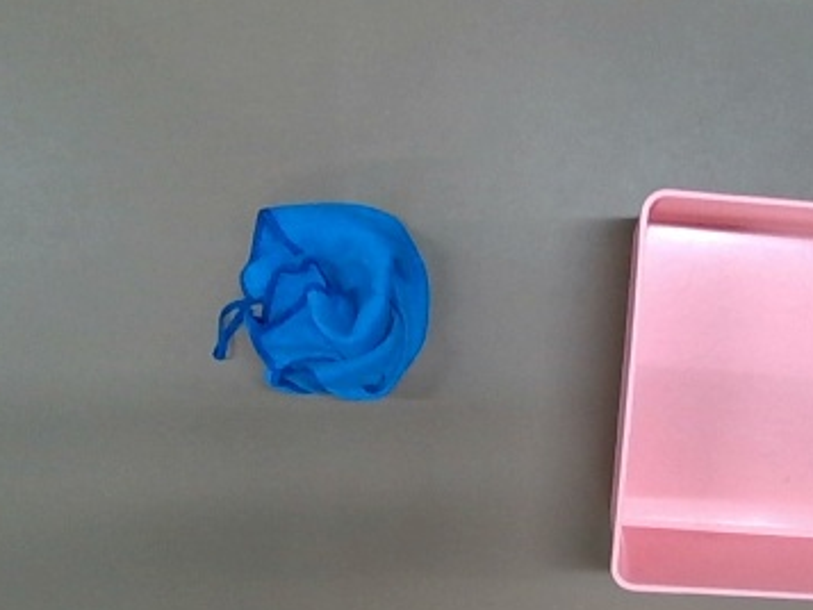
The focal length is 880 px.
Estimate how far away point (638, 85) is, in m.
0.60
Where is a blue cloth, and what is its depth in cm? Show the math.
Pixel: (335, 278)
Edges: (312, 393), (343, 204)
Size in the image = sqrt((343 - 312)**2 + (393 - 204)**2) = 192 px
Real size ~ 12.9 cm
Distance from the camera = focal length * real size / size in the image = 880 * 12.9 / 192 = 59.1 cm
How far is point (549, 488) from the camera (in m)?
0.64
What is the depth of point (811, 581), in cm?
57.3
